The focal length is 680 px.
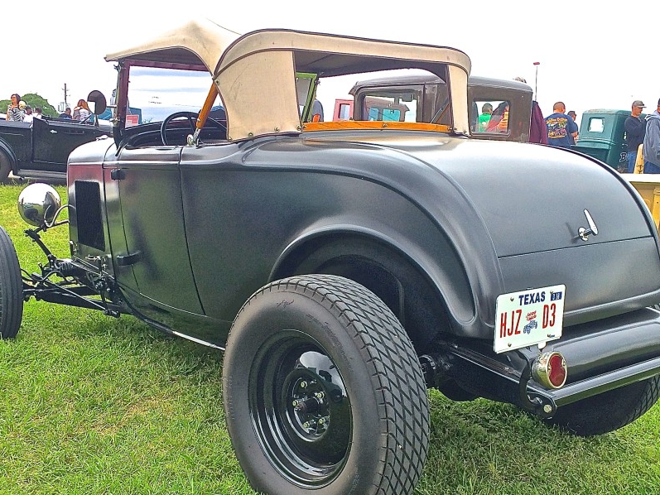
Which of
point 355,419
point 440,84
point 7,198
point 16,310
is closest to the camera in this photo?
point 355,419

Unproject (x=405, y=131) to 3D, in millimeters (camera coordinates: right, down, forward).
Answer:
(362, -558, 3254)

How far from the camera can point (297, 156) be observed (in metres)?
2.61

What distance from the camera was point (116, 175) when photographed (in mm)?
3595

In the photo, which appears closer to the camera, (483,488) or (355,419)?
(355,419)

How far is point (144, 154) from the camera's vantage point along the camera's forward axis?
3348mm

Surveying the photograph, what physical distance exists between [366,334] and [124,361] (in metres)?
2.22

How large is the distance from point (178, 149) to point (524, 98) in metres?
6.25

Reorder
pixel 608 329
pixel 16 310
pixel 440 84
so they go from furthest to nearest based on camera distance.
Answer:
pixel 440 84, pixel 16 310, pixel 608 329

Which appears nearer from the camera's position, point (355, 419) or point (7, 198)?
point (355, 419)

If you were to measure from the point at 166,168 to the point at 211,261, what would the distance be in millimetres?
505

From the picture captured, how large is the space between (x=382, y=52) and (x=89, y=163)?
1.88 meters

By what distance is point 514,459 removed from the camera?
278cm

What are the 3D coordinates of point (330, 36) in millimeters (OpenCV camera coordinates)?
(1, -917, 2951)

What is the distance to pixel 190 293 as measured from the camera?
318cm

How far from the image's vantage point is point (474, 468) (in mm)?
2685

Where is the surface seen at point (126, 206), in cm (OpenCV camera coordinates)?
(-104, -21, 354)

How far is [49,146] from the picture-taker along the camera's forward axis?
1106 cm

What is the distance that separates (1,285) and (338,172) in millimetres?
2522

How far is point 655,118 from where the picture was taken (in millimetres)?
8175

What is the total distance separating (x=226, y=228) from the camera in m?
2.86

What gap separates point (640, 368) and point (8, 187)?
10913mm

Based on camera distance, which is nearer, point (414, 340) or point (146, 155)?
point (414, 340)
